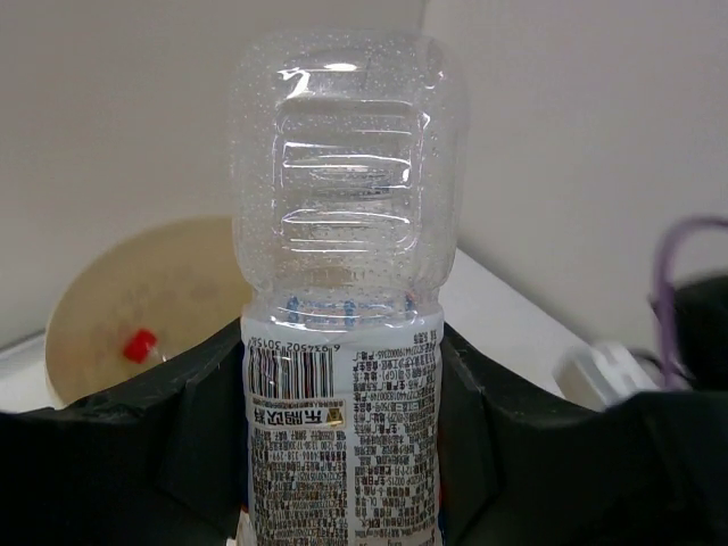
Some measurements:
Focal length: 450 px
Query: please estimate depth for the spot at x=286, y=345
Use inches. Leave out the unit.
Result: 4.1
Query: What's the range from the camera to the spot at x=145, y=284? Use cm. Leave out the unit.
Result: 41.8
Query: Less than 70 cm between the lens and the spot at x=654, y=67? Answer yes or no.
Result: Yes.
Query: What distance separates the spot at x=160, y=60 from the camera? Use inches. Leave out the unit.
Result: 18.5
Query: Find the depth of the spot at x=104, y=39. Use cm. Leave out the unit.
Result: 42.3
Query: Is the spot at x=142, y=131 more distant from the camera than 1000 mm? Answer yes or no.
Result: No.
